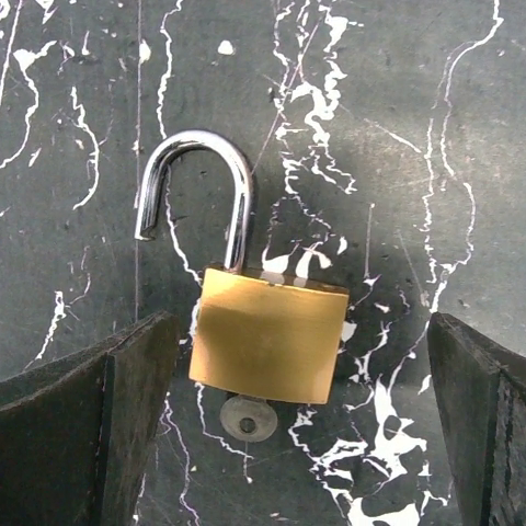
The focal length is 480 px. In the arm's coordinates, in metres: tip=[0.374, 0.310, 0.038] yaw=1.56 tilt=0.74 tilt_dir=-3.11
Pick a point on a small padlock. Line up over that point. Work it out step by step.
Small padlock: at (271, 315)
Going straight down, the gripper lands at: (300, 321)
Gap right in the image ≈ -0.009 m
Gap up in the image ≈ 0.002 m
Image right, in the arm's axes = (cos(yaw), sin(yaw)) = (cos(1.56), sin(1.56)) = (0.011, 1.000)
Image up, in the arm's axes = (-sin(yaw), cos(yaw)) = (-1.000, 0.011)
Move = gap right × image right + gap up × image up = -0.009 × (0.011, 1.000) + 0.002 × (-1.000, 0.011) = (-0.002, -0.009) m
New position = tip + move = (0.374, 0.310) + (-0.002, -0.009) = (0.372, 0.301) m
Length of the move = √((-0.002)² + (-0.009)²) = 0.009 m
Lined up to begin with (within 0.02 m)? 0.009 < 0.02, so yes
